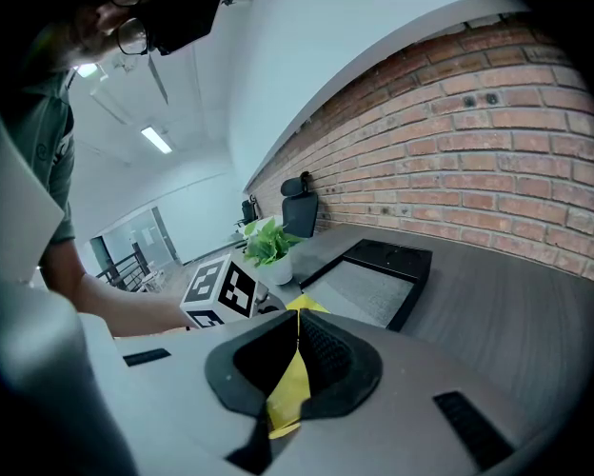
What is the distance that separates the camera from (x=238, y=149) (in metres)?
2.149

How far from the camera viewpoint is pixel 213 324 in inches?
5.05

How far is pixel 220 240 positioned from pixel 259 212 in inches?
59.89

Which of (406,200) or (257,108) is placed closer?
(406,200)

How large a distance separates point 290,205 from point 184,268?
11.864ft

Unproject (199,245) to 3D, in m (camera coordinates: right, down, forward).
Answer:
(-2.571, 0.183, 3.403)

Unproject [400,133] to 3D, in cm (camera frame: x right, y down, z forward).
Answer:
(35.5, -36.4, 37.0)

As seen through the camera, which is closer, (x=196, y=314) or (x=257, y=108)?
(x=196, y=314)

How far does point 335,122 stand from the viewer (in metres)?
0.582

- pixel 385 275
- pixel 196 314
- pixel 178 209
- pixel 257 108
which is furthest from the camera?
pixel 178 209

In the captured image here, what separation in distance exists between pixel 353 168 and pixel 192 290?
0.732 meters

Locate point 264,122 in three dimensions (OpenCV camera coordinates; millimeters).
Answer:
(-265, -917, 956)

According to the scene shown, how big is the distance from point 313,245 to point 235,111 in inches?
85.03

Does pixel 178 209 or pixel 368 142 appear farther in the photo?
pixel 178 209

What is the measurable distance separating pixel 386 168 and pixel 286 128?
2.039 feet

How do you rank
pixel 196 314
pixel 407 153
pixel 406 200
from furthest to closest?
pixel 406 200, pixel 407 153, pixel 196 314

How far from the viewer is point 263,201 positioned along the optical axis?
2.415 meters

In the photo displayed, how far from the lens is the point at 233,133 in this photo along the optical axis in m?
2.057

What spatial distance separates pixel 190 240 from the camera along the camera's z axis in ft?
10.803

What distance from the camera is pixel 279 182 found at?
150.6 cm

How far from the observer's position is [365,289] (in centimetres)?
24.9

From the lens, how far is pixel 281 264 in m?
0.415

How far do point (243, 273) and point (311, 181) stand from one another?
0.918 meters
